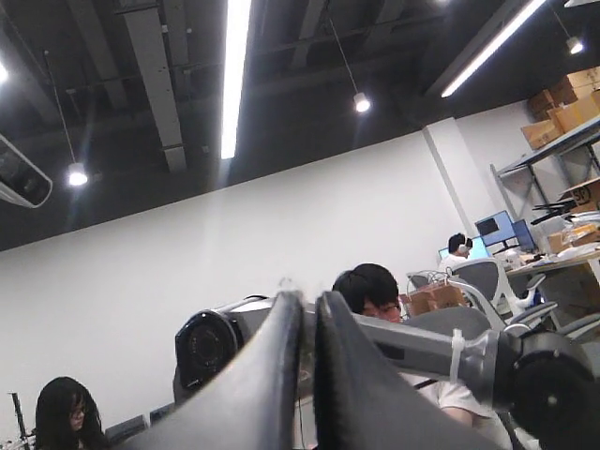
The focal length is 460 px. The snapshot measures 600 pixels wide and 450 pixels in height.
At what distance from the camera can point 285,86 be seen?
4.799 meters

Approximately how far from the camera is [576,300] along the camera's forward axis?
3590mm

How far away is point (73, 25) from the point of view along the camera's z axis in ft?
9.964

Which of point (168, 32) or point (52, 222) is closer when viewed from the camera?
point (168, 32)

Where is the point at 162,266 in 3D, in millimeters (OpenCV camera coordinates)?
(-1339, 591, 4286)

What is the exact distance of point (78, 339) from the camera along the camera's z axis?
3.930 meters

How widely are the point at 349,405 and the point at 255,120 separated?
491.8cm

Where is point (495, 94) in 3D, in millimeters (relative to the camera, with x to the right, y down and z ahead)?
(2316, -1334, 5596)

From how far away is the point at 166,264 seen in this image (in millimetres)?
4302

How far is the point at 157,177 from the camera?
4.537 metres

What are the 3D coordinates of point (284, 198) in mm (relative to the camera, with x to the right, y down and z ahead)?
(-220, -57, 4785)

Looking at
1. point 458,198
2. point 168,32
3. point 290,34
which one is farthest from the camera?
point 458,198

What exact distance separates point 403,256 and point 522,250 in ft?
3.682

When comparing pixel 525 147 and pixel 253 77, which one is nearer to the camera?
pixel 253 77

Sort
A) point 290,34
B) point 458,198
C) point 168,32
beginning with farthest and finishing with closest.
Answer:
point 458,198
point 290,34
point 168,32

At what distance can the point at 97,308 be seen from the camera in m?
4.041

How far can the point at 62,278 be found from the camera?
160.47 inches

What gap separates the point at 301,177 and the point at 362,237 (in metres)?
0.909

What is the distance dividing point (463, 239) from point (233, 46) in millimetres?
2884

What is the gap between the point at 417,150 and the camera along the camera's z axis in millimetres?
5235

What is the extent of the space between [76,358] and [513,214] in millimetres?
4543

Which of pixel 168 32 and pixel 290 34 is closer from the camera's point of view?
pixel 168 32
